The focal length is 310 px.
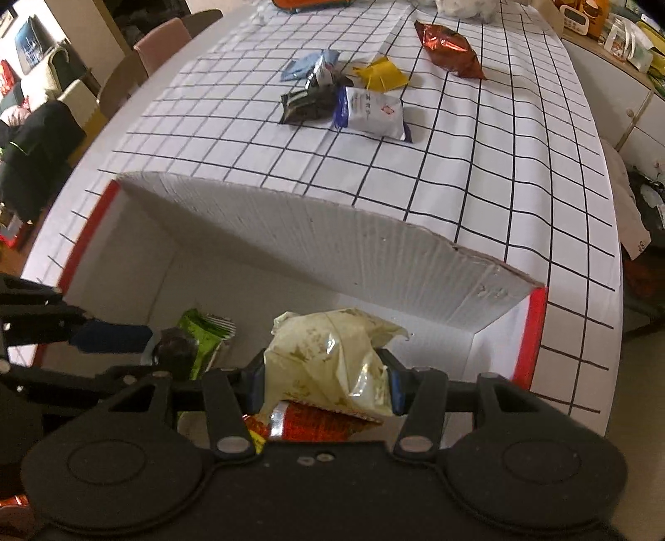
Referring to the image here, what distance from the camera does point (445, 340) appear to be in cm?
21.2

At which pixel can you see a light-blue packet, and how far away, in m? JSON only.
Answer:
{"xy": [306, 67], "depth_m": 0.339}

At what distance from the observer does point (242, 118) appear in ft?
1.099

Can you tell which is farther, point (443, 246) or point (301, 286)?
point (301, 286)

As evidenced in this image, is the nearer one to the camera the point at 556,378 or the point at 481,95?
the point at 556,378

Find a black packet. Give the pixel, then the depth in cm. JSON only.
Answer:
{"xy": [306, 106], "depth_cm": 29.1}

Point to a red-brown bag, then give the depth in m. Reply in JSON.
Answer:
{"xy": [451, 50], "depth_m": 0.267}

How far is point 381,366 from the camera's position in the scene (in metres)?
0.114

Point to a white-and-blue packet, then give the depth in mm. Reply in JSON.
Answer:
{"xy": [372, 112], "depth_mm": 274}

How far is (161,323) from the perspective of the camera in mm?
249

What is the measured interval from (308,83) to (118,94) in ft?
1.849

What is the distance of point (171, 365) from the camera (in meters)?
0.159

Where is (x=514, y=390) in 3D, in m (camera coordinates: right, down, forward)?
(0.054, 0.031, 0.073)

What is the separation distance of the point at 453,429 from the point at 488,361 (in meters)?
0.049

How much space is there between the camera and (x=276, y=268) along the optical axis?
23.6 cm

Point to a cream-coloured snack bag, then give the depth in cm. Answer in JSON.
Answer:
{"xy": [333, 354], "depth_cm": 11.5}

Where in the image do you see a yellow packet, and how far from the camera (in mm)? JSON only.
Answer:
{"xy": [382, 75], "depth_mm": 307}

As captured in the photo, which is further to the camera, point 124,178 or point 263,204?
point 124,178

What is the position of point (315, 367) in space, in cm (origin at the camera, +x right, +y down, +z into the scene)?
(-0.4, 3.2, 11.5)

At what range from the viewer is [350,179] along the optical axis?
0.907 feet

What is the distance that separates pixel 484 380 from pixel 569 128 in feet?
1.310

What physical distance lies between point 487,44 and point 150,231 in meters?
0.572

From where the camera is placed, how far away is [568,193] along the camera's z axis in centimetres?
23.9
